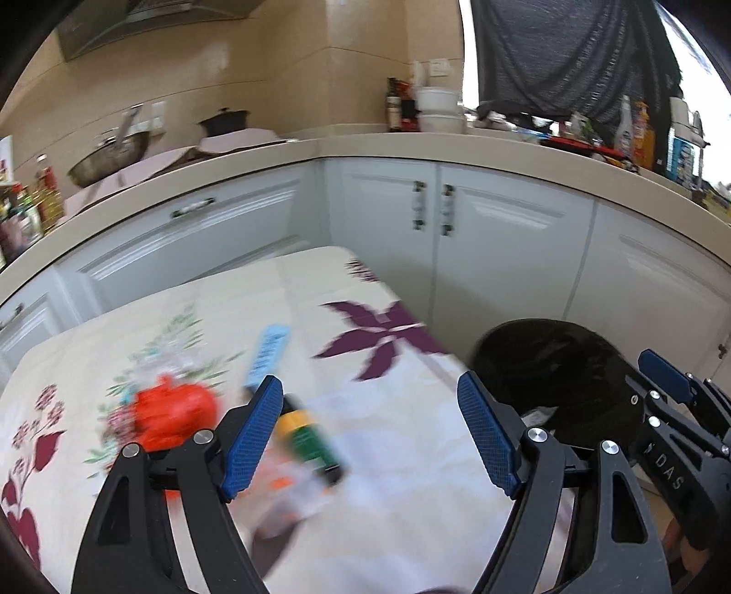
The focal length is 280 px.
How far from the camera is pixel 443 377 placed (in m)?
0.21

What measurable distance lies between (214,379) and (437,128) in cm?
103.5

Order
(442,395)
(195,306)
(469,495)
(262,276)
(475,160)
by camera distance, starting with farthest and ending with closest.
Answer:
1. (475,160)
2. (262,276)
3. (195,306)
4. (442,395)
5. (469,495)

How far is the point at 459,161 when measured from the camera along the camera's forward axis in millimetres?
492

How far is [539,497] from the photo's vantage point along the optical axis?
0.152 ft

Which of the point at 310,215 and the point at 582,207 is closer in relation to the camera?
the point at 582,207

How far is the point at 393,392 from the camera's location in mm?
206

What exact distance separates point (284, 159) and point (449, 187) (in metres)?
0.45

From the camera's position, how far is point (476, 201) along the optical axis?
53.0 centimetres

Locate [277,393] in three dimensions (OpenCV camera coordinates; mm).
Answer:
(-39, 36, 109)

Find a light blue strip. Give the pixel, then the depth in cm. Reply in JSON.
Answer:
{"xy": [267, 354], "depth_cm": 22.8}

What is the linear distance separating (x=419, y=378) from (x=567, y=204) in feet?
1.45

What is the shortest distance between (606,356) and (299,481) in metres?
0.44

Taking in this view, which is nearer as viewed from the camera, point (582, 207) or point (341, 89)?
point (582, 207)

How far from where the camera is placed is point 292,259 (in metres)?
0.41

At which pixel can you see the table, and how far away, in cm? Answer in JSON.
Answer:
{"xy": [411, 439], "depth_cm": 17.2}

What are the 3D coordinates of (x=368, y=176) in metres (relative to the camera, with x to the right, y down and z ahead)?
(-0.004, -0.349, 0.692)

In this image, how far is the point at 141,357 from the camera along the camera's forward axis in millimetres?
240

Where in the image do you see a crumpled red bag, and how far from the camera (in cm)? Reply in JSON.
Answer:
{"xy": [176, 414], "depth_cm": 14.3}

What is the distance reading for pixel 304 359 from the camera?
0.785 ft
